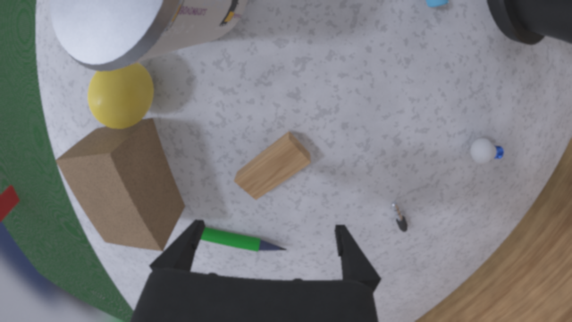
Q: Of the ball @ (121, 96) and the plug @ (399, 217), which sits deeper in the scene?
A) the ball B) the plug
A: B
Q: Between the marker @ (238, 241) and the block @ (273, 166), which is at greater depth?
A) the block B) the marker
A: B
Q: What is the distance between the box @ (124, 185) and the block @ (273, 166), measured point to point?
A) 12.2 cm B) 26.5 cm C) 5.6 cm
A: A
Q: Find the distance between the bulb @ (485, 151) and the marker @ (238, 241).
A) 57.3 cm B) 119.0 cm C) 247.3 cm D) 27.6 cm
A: D
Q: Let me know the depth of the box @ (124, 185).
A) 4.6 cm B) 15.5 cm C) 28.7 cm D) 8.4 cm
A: B
